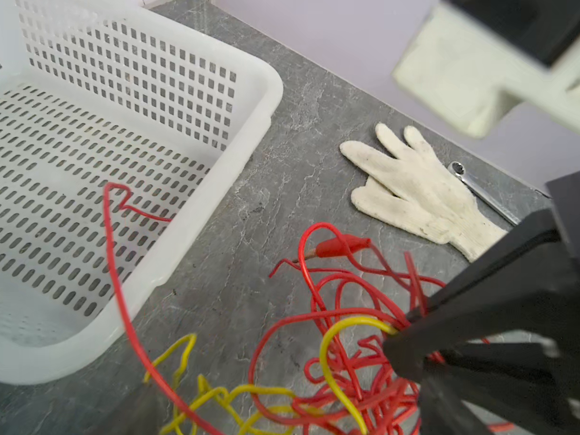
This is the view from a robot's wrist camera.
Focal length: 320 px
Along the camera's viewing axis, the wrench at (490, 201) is thirty-eight centimetres out.
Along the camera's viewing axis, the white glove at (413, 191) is thirty-six centimetres out.
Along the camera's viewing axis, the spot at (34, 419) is twenty centimetres out.
